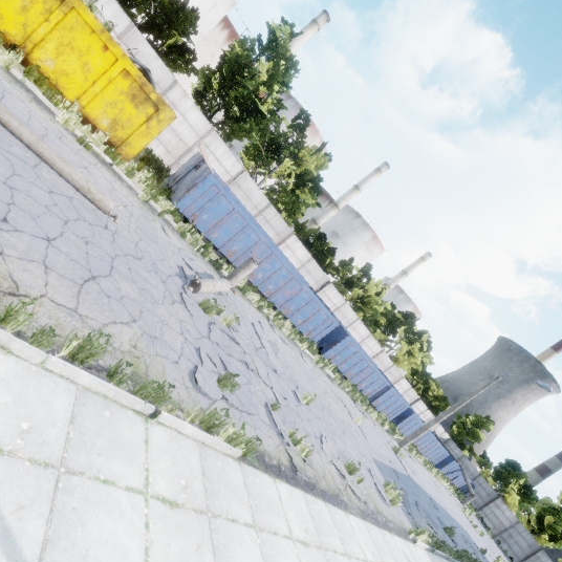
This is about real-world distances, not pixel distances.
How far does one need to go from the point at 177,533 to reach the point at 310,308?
15.8 meters

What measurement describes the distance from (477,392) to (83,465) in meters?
27.3

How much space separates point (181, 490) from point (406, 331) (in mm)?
39712

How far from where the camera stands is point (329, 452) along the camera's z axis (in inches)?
389

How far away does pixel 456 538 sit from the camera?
18.6 metres

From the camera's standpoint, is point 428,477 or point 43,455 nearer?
point 43,455

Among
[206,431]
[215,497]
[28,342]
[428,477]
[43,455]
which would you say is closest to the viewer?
[43,455]

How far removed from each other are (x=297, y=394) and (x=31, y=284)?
843 centimetres

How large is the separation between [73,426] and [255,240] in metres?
12.9

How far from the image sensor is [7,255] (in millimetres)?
4132

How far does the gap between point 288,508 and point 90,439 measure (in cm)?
397

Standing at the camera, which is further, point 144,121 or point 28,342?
point 144,121

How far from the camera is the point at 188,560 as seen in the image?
342cm

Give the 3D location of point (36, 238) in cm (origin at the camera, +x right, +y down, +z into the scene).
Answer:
(-365, -63, 485)

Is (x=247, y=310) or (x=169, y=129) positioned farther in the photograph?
(x=169, y=129)

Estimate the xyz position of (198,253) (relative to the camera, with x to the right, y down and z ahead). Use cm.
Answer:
(-319, -107, 1281)

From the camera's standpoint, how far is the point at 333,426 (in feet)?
40.8

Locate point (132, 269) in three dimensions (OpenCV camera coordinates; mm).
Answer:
(-3121, -231, 6915)

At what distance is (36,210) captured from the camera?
5354 millimetres

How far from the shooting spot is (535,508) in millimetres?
42782

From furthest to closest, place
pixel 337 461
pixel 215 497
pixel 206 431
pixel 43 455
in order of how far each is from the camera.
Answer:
pixel 337 461
pixel 206 431
pixel 215 497
pixel 43 455

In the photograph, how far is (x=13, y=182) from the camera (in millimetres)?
5318

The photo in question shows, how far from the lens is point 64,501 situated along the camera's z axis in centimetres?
277
